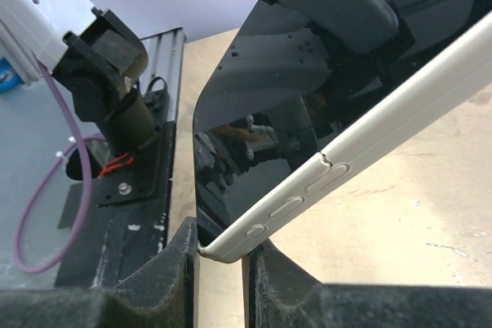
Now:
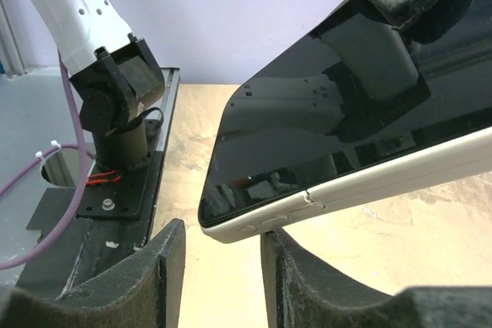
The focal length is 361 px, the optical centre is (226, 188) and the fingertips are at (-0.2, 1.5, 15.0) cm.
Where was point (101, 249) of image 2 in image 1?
[125, 234]
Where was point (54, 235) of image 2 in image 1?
[78, 228]
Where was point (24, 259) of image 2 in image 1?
[59, 257]
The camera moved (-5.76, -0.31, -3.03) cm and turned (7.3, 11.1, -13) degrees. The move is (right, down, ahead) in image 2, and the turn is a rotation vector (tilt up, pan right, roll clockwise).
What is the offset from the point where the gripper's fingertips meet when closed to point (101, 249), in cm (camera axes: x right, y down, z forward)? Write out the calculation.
Match in image 1: (125, 234)
Lens distortion: small
With the camera's turn undone = (125, 234) rotated by (-7.3, -11.1, 13) degrees = (27, 252)
Parallax in x = 27 - 101 = -74 px
Pixels from centre = 27 - 226 = -199 px
Depth = (focal length · move right - pixels from centre · move ahead) / parallax = (361 · (-5.76) - (-199) · (-3.03)) / (-74) = (-2079.36 - 602.97) / (-74) = -2682.33 / (-74) = 36.2 cm
Right of the camera ≈ -12.7 cm
Down from the camera ≈ 6.2 cm
Offset = (right, down, depth) - fingertips = (-12.7, 6.2, 36.2) - (-0.2, 1.5, 15.0) = (-12.5, 4.7, 21.2) cm
Between the fingers? no
